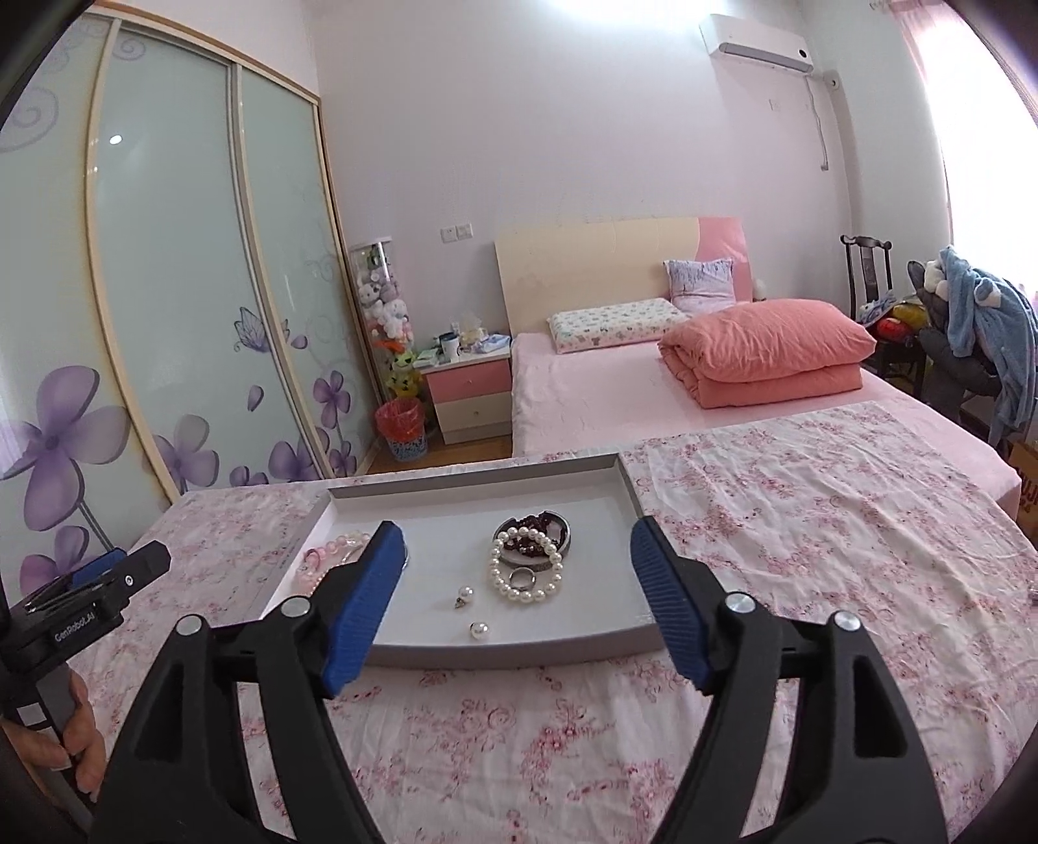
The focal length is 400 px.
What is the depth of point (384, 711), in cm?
20.4
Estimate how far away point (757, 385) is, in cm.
105.0
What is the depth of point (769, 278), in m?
2.12
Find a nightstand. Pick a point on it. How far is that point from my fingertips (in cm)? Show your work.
Where the fingertips would meet: pixel (521, 531), depth ≈ 12.9 cm
Nightstand: pixel (470, 391), depth ≈ 205.7 cm
Ahead = object depth − fingertip depth = 205.7 − 12.9 = 192.8 cm
Right of the fingertips ≈ -24.7 cm
Down from the fingertips ≈ -19.2 cm
Total distance = √(ahead² + right² + down²) = √(192.8² + (-24.7)² + (-19.2)²) = 195.3 cm
